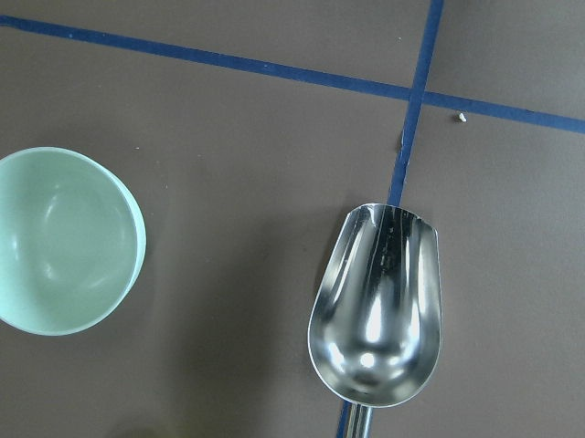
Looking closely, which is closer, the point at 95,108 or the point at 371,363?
the point at 371,363

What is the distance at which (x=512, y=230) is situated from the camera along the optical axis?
0.338 m

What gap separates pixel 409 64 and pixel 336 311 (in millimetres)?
203

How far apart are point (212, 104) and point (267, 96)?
0.046 meters

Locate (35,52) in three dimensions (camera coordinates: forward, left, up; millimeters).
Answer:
(352, 216, 139)

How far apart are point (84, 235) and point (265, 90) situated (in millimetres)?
192

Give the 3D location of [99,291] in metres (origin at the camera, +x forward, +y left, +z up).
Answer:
(0.348, 0.160, -0.061)

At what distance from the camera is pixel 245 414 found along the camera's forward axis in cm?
35.7

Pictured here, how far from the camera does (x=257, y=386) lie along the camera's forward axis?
0.355m

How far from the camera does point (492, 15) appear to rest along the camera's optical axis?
13.00 inches

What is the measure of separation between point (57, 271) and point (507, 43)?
1.340ft

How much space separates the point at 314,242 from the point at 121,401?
0.708ft

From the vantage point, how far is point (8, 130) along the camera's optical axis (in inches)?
14.07

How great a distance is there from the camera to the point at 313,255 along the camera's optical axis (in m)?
0.348

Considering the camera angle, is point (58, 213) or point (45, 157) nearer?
point (45, 157)

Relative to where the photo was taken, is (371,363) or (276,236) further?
(276,236)

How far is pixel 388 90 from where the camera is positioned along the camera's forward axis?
338 mm

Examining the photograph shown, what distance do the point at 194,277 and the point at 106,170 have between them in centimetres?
11.0

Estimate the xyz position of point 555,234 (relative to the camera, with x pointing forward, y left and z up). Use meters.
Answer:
(0.336, -0.208, -0.013)

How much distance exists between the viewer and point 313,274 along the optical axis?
34.8 cm

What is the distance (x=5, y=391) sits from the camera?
36.8cm
